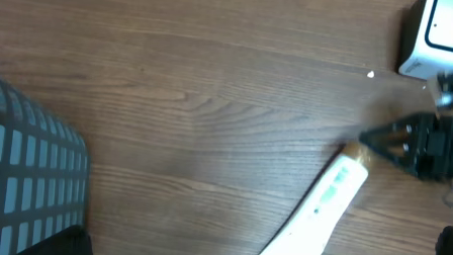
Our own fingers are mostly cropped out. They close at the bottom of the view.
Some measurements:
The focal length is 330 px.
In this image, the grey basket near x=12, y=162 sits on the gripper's left.
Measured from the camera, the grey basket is 245 mm away.
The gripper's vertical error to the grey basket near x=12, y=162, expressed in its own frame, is 58 mm down.
